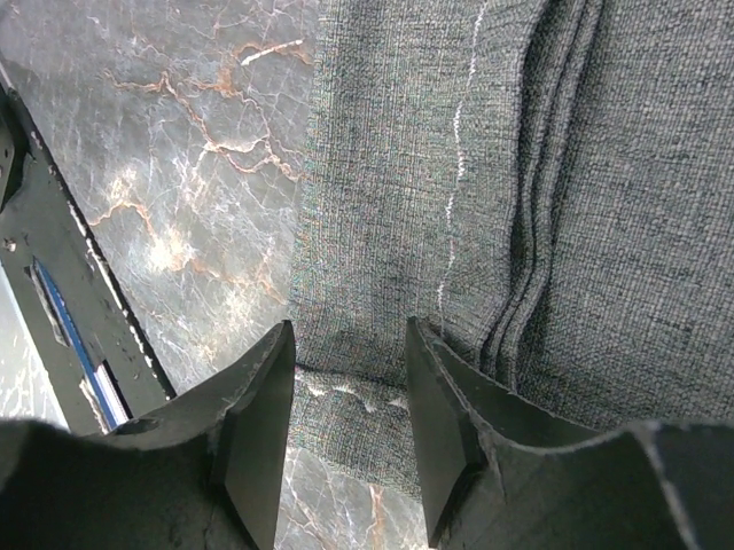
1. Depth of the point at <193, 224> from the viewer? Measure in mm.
225 millimeters
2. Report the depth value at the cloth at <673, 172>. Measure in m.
0.109 meters
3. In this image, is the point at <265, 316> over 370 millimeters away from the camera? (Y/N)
N
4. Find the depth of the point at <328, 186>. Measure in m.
0.162 meters
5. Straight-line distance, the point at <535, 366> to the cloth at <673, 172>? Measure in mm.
56 millimeters
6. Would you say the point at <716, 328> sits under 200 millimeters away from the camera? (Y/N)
Y
